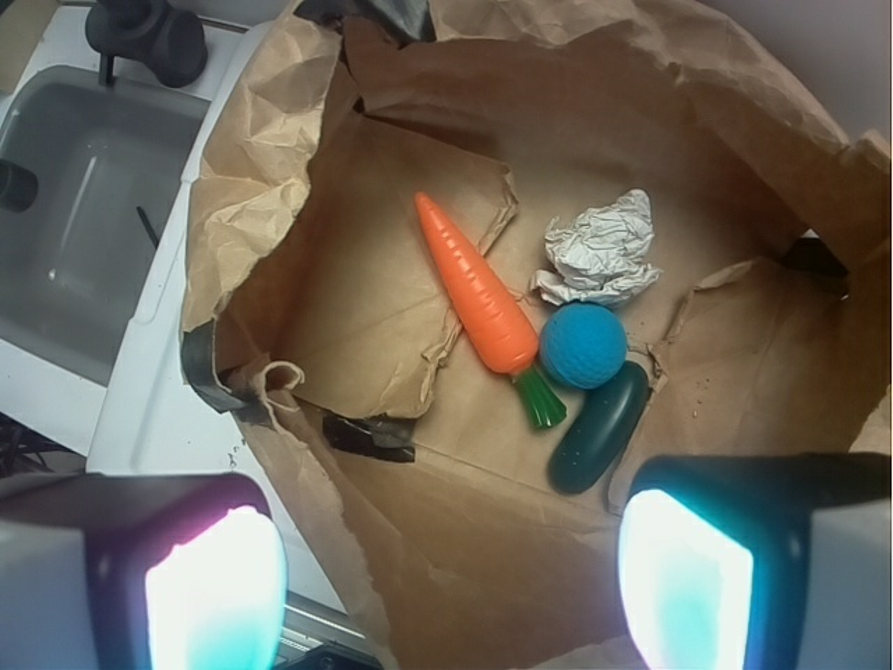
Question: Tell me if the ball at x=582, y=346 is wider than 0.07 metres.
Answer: no

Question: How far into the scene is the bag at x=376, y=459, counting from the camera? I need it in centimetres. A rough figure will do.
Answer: 23 centimetres

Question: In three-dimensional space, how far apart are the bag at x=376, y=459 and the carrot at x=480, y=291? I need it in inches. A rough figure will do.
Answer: 4 inches

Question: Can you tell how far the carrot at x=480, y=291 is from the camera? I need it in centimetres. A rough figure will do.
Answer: 21 centimetres

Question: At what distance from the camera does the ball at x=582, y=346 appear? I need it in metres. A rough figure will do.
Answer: 0.20 metres

